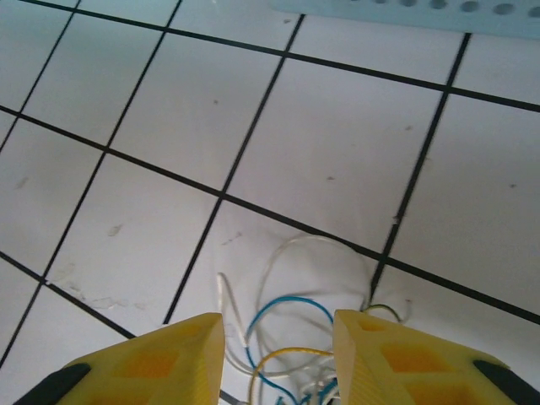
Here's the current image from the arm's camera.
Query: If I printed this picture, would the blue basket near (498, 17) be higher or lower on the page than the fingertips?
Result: Higher
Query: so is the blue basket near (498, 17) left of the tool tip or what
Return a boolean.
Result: False
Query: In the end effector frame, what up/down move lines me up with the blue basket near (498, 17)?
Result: 3.3 in up
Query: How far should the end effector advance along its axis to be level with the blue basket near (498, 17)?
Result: Approximately 4.8 in
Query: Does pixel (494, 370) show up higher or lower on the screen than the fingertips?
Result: Lower
